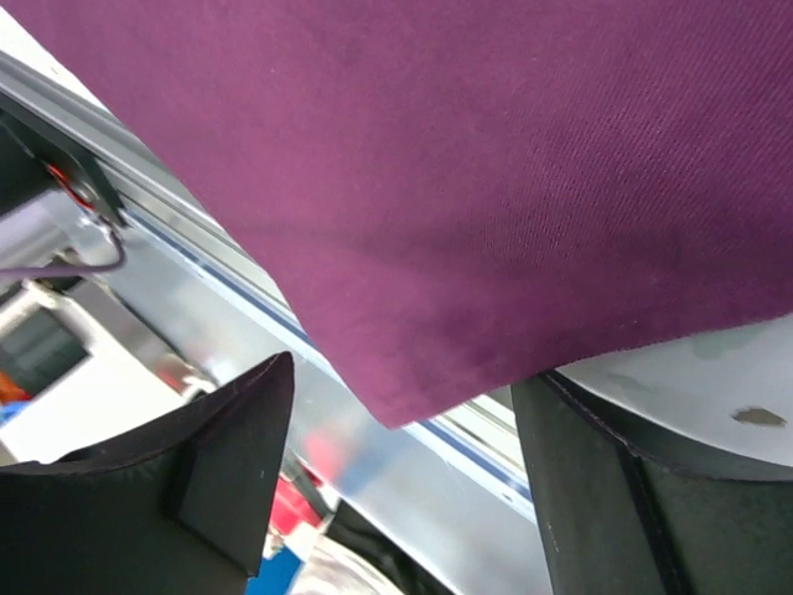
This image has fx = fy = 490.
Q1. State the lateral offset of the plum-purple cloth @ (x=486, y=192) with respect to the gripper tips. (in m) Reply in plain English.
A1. Taken left-right from the claw, the plum-purple cloth @ (x=486, y=192) is located 0.019 m to the right.

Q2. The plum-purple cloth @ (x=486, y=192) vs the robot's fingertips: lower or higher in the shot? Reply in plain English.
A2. The plum-purple cloth @ (x=486, y=192) is higher in the shot.

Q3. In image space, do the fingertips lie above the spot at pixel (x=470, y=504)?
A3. Yes.

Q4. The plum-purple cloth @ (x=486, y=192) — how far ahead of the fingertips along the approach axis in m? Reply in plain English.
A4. In the pointing direction, the distance still to close between the jaws and the plum-purple cloth @ (x=486, y=192) is 0.007 m.

